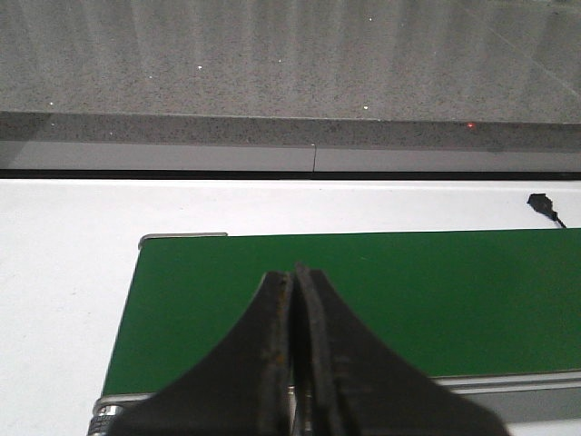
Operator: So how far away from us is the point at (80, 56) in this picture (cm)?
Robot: That's 67.5 centimeters.
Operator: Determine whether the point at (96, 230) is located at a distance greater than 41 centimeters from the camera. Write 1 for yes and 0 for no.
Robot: 1
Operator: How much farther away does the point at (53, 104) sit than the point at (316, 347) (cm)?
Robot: Looks like 47.2 centimeters.
